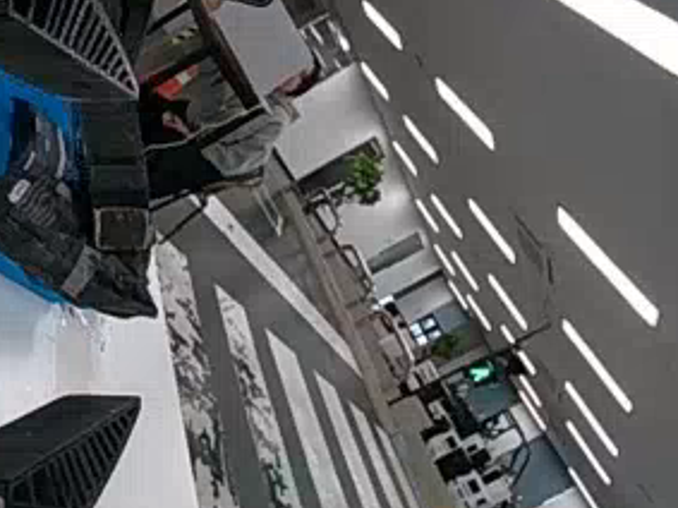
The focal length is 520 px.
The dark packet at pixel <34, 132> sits 0.58 meters from the camera.
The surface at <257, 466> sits 2.62 meters from the camera.
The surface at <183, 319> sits 2.70 meters from the camera.
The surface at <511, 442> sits 8.87 meters from the camera.
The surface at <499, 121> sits 4.92 meters from the camera.
